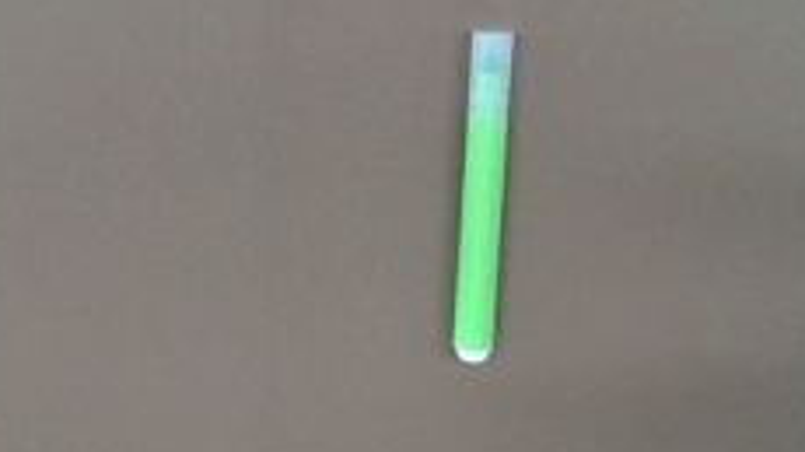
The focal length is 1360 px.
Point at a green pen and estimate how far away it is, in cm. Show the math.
Position in the image: (491, 43)
Edges: (472, 362), (493, 34)
Size in the image = √((493 − 472)² + (362 − 34)²) = 329 px
Actual size ≈ 13.2 cm
Distance = focal length × actual size / size in the image = 1360 × 13.2 / 329 = 54.6 cm
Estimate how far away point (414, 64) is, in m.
0.526
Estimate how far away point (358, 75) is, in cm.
52.8
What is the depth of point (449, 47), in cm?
52.3
